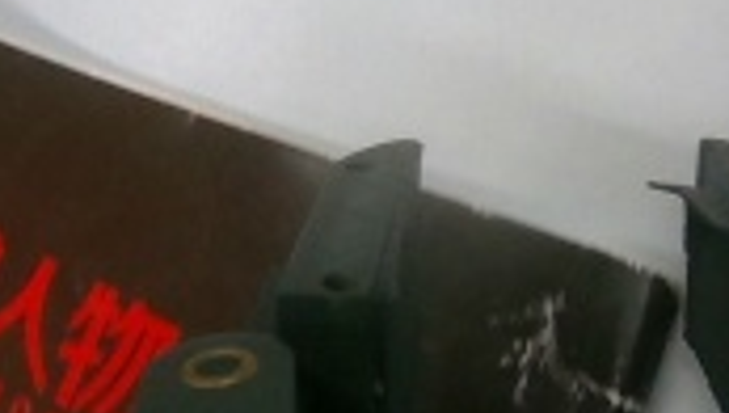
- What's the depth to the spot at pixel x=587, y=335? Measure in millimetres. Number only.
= 114
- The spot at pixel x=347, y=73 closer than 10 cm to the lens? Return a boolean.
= false
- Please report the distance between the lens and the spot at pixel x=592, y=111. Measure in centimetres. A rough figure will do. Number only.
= 12
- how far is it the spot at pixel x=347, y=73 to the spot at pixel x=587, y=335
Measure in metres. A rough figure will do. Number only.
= 0.05
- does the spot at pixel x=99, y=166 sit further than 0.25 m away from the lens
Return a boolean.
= false
